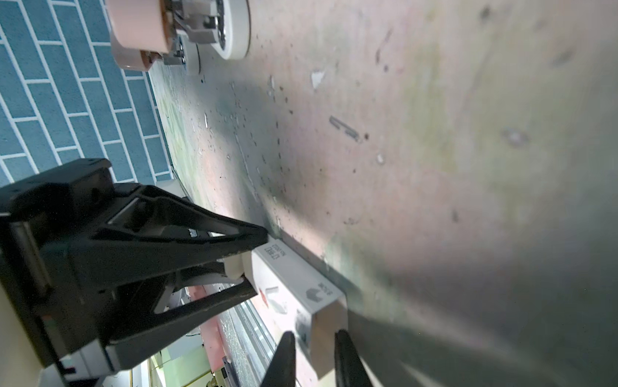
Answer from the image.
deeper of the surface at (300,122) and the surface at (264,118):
The surface at (264,118)
